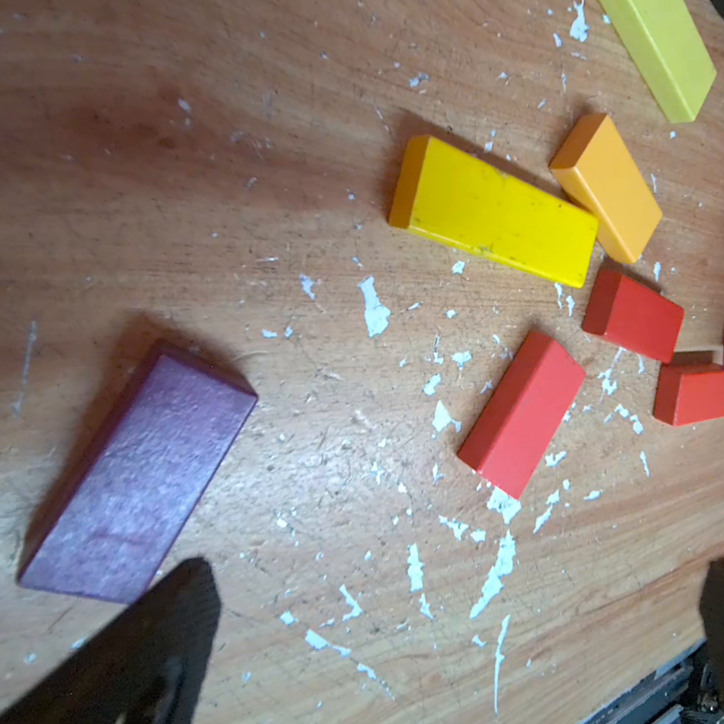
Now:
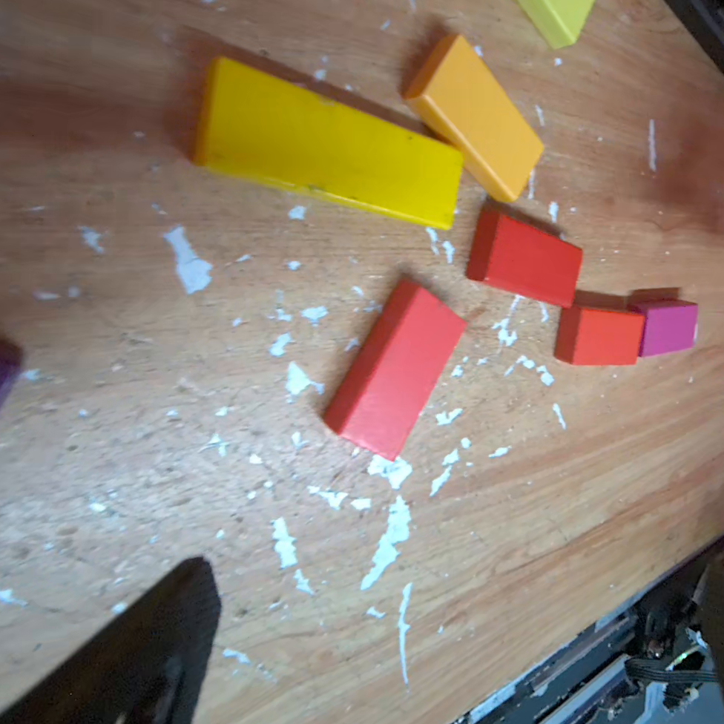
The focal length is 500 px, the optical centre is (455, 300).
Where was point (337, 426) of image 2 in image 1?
[471, 462]
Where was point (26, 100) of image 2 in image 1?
[276, 168]
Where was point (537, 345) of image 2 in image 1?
[632, 395]
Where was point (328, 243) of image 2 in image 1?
[478, 295]
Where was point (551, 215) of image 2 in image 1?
[655, 274]
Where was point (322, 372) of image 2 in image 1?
[461, 411]
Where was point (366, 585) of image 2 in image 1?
[473, 614]
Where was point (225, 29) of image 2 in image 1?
[424, 108]
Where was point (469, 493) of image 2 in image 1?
[564, 533]
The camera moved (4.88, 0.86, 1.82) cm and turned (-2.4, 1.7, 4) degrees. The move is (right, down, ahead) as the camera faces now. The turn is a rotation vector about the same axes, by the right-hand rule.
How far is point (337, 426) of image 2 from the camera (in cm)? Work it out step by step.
Match in image 1: (471, 462)
Lens distortion: small, but non-square pixels can throw off triangulation
Depth by eye ≈ 18.2 cm
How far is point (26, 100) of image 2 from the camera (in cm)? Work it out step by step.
Match in image 1: (276, 168)
Lens distortion: small, but non-square pixels can throw off triangulation
Depth by eye ≈ 12.6 cm
